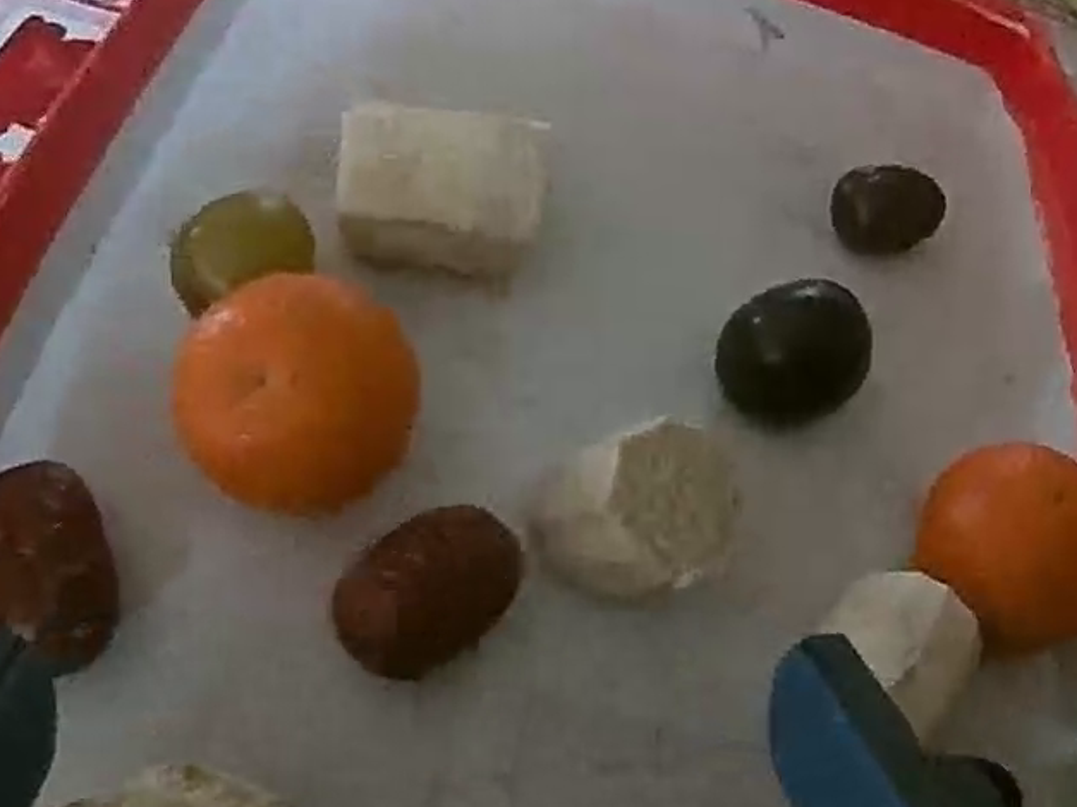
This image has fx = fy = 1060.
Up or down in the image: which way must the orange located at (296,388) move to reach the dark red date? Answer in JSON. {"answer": "down"}
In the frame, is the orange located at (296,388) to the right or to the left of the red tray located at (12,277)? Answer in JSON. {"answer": "right"}
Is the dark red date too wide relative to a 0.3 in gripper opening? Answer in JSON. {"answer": true}
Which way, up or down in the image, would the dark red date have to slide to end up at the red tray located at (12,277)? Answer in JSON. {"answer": "up"}
